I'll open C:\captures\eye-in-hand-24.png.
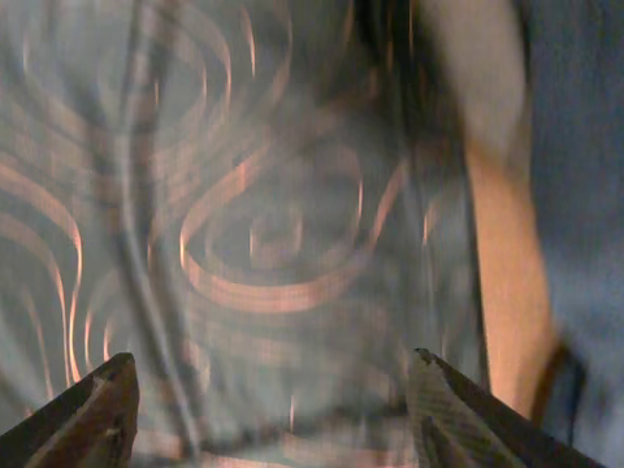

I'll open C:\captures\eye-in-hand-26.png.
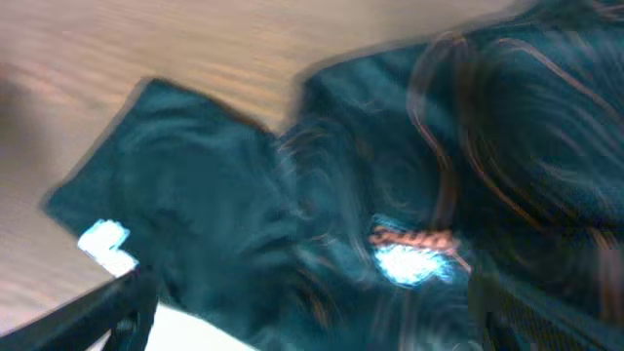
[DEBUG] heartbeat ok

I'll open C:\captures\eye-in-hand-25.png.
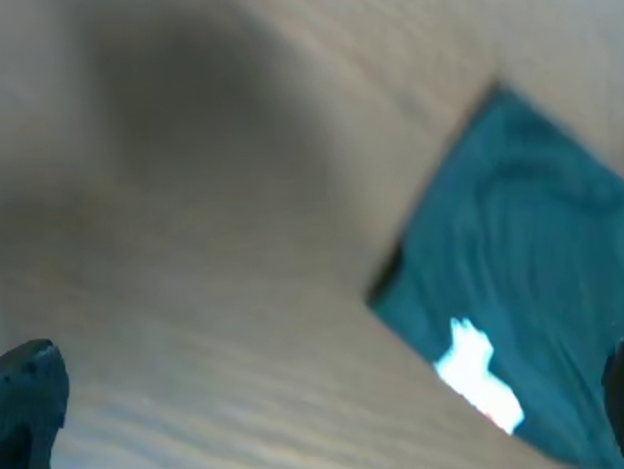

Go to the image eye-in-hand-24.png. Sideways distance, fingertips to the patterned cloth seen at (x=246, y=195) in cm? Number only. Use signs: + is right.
-1.1
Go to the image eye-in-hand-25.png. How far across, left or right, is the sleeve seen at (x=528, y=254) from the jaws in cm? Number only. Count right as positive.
10.9
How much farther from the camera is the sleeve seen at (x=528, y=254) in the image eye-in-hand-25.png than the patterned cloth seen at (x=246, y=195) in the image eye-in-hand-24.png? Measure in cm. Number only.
13.8
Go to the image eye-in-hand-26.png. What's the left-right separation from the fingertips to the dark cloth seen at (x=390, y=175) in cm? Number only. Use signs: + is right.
6.9
